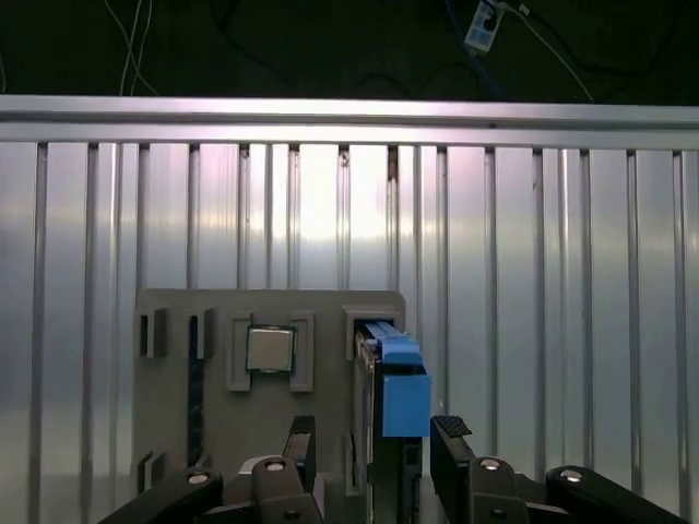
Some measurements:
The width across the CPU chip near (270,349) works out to 32 millimetres.
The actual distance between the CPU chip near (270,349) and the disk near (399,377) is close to 158 millimetres.
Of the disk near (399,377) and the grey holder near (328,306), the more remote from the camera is the grey holder.
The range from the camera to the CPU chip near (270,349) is 322 millimetres.
